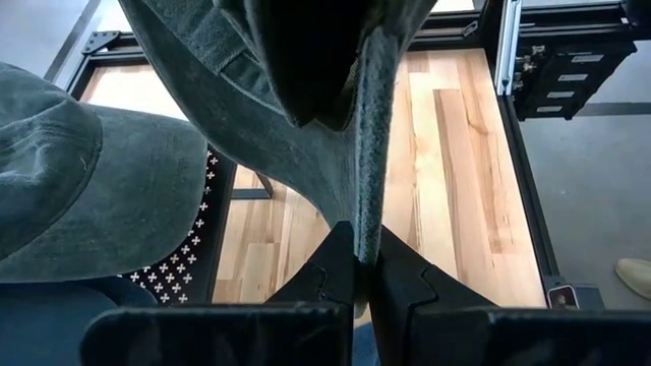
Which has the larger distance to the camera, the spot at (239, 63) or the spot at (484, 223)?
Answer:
the spot at (484, 223)
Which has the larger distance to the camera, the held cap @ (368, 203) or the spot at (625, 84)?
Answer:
the spot at (625, 84)
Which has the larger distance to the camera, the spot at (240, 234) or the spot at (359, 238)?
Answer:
the spot at (240, 234)
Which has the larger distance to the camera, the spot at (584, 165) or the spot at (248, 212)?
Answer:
the spot at (584, 165)
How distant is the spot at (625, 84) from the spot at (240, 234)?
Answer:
about 1819 millimetres
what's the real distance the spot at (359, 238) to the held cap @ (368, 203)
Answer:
about 10 millimetres
